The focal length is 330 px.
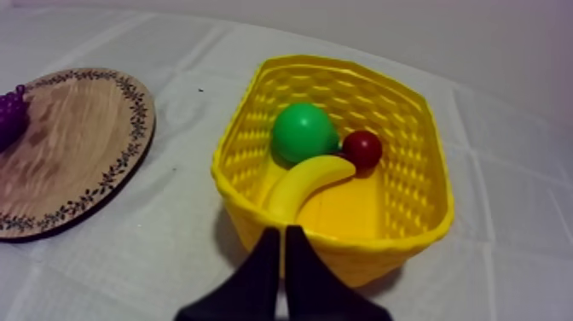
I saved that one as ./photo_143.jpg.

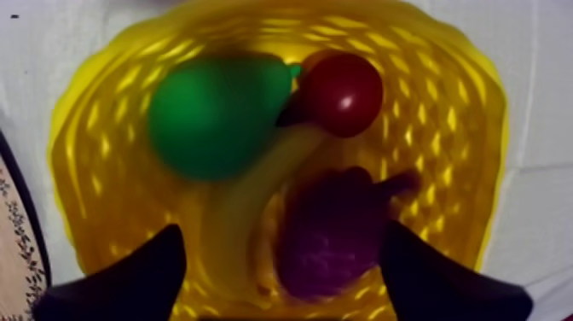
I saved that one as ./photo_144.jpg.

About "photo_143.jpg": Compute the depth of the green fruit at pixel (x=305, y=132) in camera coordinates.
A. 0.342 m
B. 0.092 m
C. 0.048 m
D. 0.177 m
A. 0.342 m
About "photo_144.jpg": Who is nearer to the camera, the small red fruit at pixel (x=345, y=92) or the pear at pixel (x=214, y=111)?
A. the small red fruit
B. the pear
B. the pear
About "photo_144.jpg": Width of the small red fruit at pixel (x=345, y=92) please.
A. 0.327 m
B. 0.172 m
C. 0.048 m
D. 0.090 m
C. 0.048 m
